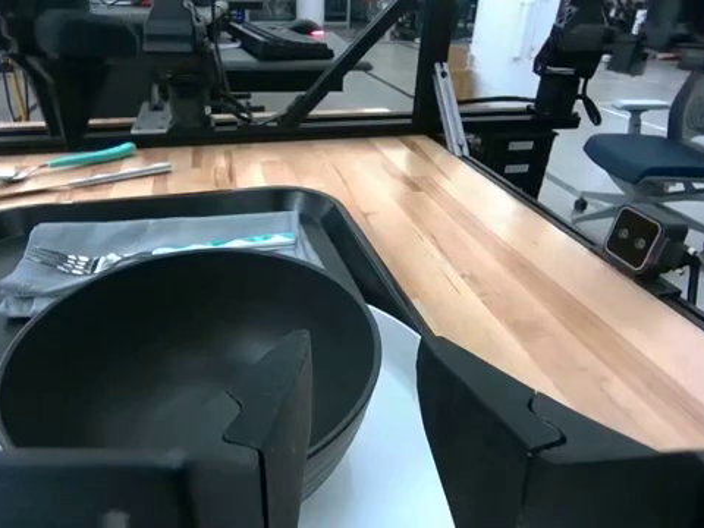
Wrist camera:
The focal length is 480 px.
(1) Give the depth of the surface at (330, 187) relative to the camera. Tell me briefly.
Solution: The surface at (330, 187) sits about 55.9 centimeters away.
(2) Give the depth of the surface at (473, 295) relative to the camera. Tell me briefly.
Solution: The surface at (473, 295) sits about 38.2 centimeters away.
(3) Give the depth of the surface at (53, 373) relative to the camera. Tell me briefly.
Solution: The surface at (53, 373) sits about 20.4 centimeters away.
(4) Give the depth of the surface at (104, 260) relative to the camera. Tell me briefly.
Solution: The surface at (104, 260) sits about 38.9 centimeters away.
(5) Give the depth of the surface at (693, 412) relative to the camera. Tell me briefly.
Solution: The surface at (693, 412) sits about 29.1 centimeters away.
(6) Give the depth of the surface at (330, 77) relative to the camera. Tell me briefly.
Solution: The surface at (330, 77) sits about 67.8 centimeters away.
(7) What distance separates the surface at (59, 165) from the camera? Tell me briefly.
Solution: The camera is 56.4 centimeters from the surface at (59, 165).
